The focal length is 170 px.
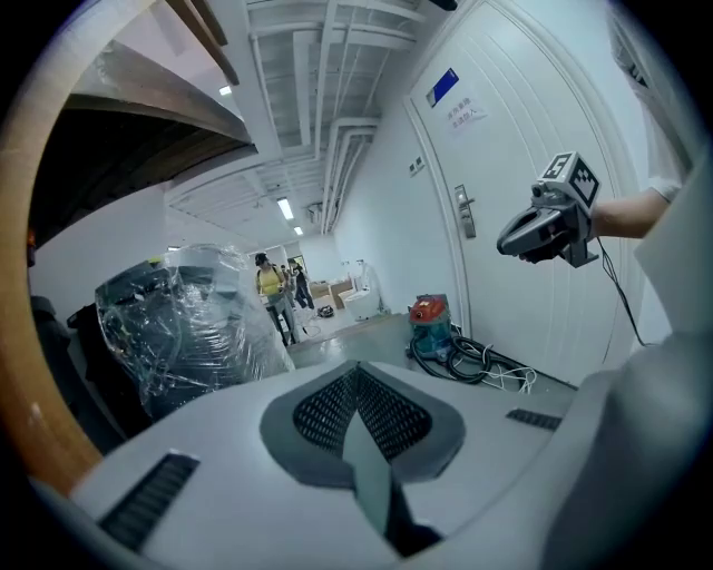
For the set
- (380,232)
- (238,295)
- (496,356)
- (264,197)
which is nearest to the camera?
(238,295)

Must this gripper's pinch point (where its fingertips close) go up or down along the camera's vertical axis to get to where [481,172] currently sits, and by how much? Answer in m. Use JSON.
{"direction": "up", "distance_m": 0.666}

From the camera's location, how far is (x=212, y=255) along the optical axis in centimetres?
46.6

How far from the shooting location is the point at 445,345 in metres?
1.100

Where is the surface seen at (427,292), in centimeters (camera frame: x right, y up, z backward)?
(73.5, -11.0, -165.3)

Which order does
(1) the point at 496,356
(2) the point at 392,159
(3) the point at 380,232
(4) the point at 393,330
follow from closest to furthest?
(1) the point at 496,356
(2) the point at 392,159
(4) the point at 393,330
(3) the point at 380,232

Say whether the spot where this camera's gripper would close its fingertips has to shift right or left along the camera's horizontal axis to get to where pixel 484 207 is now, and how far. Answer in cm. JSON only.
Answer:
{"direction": "right", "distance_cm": 72.9}

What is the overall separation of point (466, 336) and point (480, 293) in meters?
0.422

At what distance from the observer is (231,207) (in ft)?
8.542

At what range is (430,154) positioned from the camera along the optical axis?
0.988 m

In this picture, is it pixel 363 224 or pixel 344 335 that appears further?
pixel 363 224

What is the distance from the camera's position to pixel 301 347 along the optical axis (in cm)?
191.8

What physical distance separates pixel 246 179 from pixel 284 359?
8.266 ft

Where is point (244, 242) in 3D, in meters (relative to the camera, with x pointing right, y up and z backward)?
(-3.727, 1.324, -4.923)

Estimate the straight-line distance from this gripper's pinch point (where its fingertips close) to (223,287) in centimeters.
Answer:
59.5

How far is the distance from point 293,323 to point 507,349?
2.725 metres

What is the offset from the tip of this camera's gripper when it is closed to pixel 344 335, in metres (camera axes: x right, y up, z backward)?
(-0.149, -0.616, -1.900)

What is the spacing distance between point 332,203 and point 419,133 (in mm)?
2876

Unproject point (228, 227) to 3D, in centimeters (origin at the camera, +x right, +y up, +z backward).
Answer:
(-353.0, 150.3, -388.1)

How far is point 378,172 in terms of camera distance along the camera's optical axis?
72.80 inches

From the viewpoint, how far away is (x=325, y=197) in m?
3.163

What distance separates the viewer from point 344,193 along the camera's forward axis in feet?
11.109

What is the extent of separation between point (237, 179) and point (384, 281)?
9.186 feet

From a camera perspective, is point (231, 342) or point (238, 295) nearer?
point (231, 342)

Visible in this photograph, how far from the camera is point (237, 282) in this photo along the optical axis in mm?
556

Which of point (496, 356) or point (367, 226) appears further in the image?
point (367, 226)

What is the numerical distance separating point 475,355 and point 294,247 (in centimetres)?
528.8
